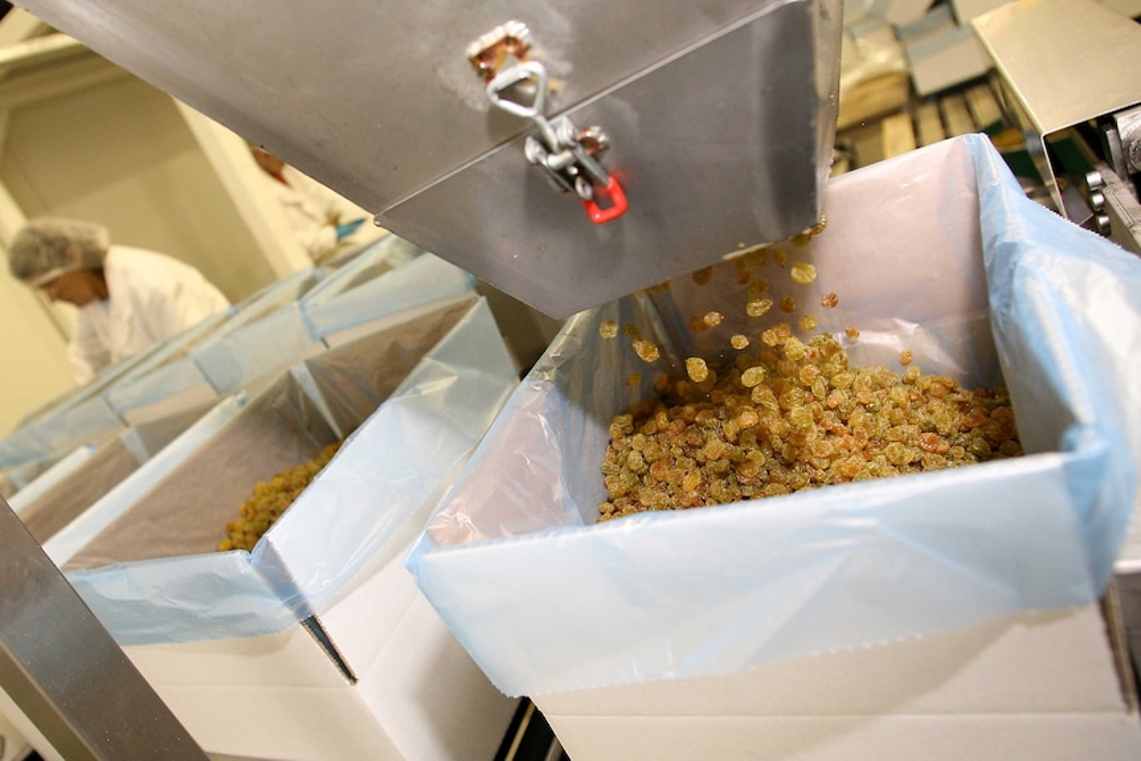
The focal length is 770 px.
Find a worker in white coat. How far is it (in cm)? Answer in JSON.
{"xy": [109, 289], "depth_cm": 205.8}
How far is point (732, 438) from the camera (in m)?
0.81
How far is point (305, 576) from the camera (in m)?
0.74
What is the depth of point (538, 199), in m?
0.60
